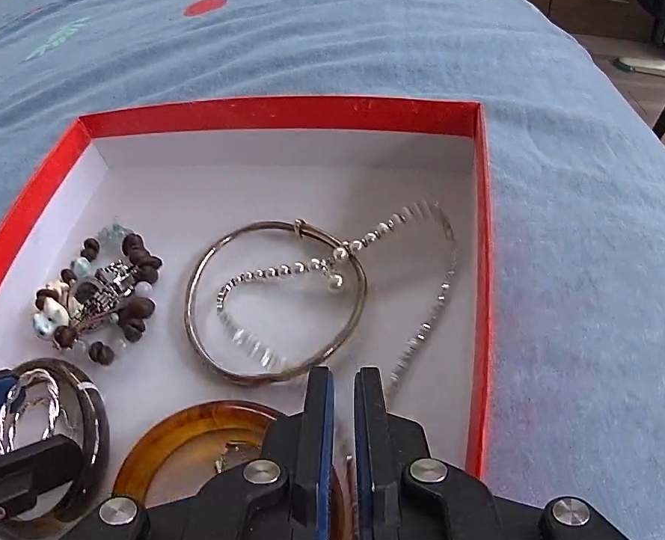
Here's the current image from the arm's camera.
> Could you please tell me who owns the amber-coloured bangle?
I can't tell who owns it from the photo.
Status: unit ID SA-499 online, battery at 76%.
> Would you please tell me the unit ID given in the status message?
The unit ID is SA-499.
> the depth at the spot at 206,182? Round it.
0.21 meters
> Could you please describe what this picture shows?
A gripper is positioned over a white box with a red rim that holds bangles, a beaded bracelet and a silvery beaded chain, resting on blue fabric.
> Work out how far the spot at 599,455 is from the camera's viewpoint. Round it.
0.12 meters
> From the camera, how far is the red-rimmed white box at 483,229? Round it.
0.13 meters
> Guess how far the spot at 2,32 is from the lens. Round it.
0.50 meters
